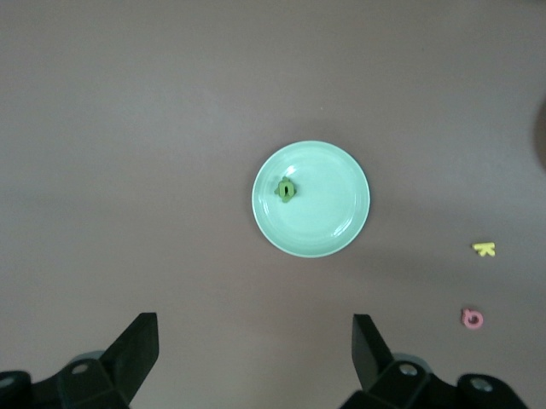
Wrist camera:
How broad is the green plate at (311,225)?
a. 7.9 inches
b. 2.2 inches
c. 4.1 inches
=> a
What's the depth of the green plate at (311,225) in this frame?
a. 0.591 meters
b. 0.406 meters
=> a
